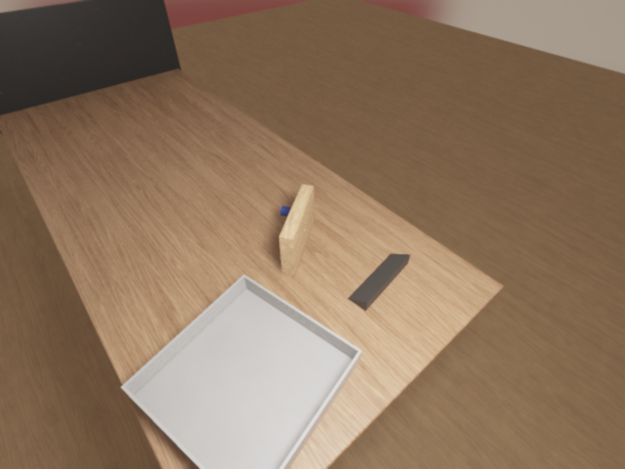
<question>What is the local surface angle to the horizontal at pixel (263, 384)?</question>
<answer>0°</answer>
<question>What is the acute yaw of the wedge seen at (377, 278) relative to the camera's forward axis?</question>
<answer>41°</answer>
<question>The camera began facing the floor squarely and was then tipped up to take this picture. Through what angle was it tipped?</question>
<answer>44°</answer>
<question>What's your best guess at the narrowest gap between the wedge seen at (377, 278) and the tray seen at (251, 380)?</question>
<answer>9.4 centimeters</answer>
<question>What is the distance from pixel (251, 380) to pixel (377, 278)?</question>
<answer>30.6 centimeters</answer>
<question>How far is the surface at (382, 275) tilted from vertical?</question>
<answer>56°</answer>
